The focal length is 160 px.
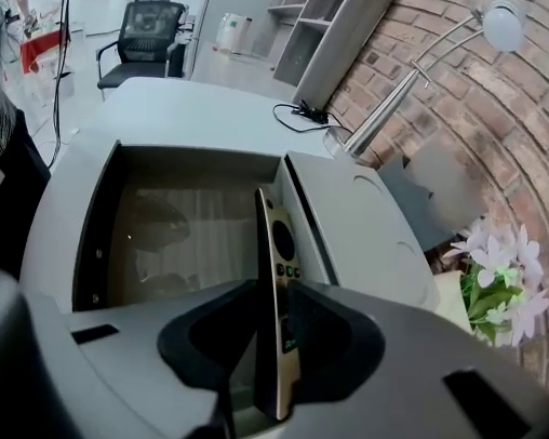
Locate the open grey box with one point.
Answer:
(94, 240)

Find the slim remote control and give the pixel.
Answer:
(275, 251)

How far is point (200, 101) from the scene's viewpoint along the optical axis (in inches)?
9.98

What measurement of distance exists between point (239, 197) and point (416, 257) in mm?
246

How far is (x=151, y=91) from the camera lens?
0.217 meters

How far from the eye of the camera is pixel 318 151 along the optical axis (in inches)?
12.22

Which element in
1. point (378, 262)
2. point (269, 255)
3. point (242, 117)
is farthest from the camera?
point (242, 117)

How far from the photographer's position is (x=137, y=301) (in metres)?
0.099

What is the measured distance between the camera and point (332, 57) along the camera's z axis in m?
0.343

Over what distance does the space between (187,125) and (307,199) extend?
0.215m

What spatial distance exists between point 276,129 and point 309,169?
0.168 meters

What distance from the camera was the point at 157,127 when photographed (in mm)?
187

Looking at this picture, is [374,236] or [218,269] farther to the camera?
[374,236]

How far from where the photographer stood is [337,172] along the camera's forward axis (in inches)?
7.97

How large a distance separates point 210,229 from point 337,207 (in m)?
0.131

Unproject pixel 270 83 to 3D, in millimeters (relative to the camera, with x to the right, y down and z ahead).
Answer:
(-14, -529, 515)

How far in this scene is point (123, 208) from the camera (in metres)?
0.121

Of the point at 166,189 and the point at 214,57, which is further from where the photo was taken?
the point at 214,57

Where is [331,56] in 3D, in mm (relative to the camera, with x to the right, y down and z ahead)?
(175, -483, 339)
